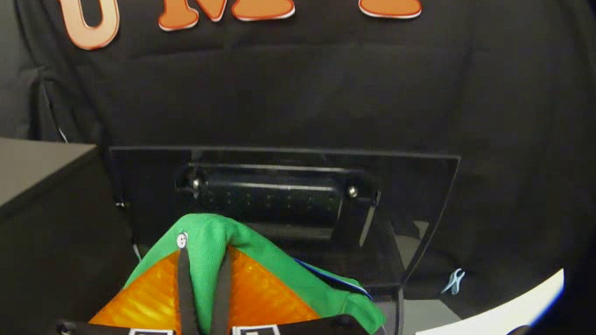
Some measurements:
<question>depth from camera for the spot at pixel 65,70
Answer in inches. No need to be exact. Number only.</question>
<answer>30</answer>
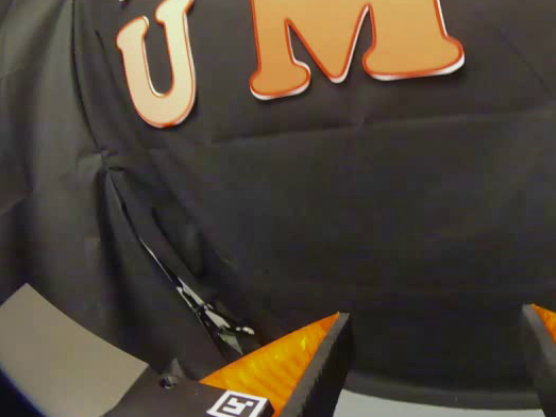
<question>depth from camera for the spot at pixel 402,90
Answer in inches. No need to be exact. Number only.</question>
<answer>20</answer>
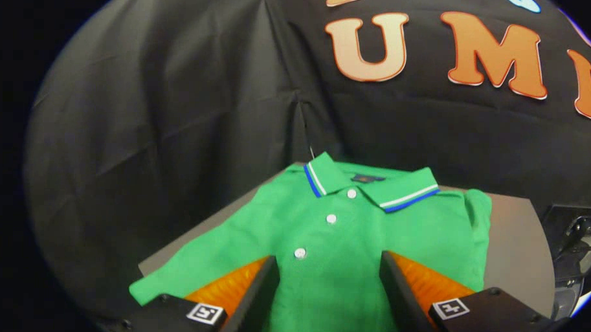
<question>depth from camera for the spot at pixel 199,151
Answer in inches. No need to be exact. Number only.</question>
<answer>28</answer>
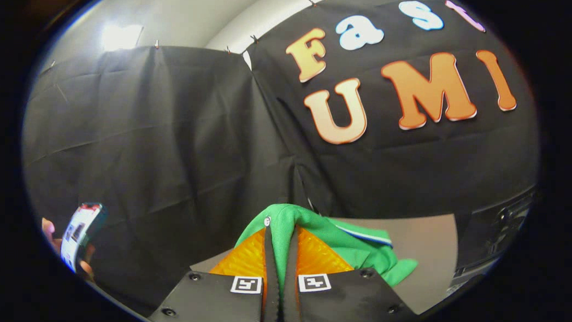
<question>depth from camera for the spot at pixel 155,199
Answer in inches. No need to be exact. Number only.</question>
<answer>24</answer>
